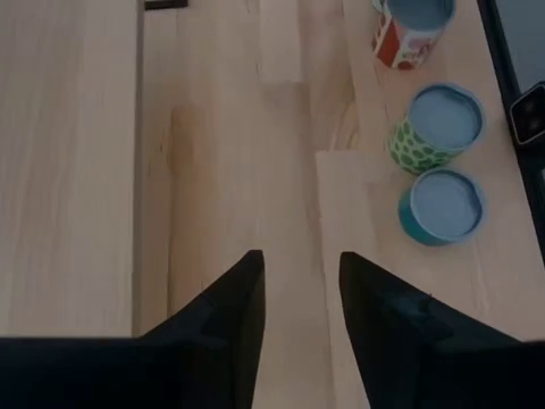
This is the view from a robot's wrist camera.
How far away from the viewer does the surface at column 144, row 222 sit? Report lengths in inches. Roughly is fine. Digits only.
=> 13
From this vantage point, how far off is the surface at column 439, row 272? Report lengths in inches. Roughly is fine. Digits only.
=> 13
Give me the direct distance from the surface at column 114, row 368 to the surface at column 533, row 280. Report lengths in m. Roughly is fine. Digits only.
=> 0.38
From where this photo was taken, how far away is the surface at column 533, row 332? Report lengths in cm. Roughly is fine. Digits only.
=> 30
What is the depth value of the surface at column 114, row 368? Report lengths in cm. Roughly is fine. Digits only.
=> 4
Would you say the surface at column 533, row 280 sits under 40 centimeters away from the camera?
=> yes
